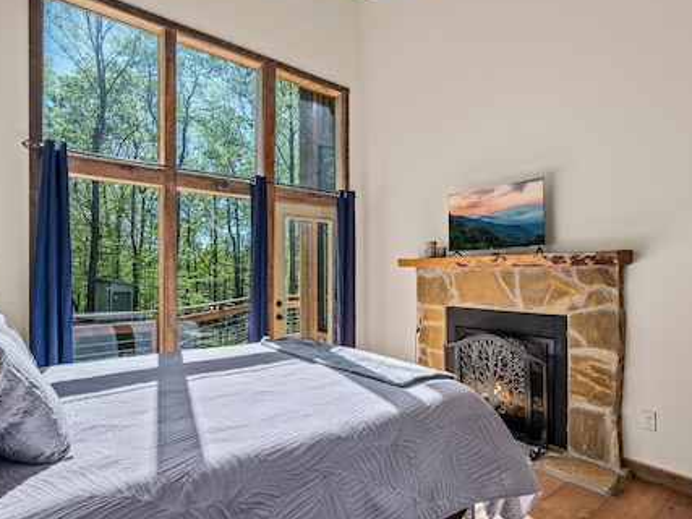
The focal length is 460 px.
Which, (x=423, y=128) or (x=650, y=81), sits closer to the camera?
(x=650, y=81)

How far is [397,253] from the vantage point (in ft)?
14.4

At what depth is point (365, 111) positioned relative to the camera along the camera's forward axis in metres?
4.75

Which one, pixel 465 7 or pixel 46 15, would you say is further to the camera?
pixel 465 7

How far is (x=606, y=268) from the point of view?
2.81 m

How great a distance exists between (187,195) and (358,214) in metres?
1.67

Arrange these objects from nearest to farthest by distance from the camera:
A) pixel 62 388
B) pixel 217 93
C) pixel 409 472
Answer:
pixel 409 472
pixel 62 388
pixel 217 93

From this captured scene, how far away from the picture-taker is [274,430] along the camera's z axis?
1.52 meters

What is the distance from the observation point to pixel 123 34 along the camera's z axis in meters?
3.54

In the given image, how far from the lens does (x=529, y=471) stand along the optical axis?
6.47 ft

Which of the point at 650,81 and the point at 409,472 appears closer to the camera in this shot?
the point at 409,472

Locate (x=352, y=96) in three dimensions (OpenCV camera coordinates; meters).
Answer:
(0.09, -1.64, 4.74)

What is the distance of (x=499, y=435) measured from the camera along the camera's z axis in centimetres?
195

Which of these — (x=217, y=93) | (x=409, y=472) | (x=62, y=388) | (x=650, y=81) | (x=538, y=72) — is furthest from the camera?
(x=217, y=93)

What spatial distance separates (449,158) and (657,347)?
2159 mm

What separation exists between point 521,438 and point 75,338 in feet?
10.3

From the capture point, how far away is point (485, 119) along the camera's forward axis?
12.1 ft

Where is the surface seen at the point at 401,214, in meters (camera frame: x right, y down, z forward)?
(0.54, -0.42, 4.35)

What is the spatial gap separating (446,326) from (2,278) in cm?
303

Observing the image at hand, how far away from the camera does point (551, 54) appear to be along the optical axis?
3.27 m

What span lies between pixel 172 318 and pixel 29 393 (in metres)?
2.29

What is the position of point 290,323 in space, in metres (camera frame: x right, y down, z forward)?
(-0.48, 0.59, 4.32)

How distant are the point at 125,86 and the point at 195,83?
1.72ft
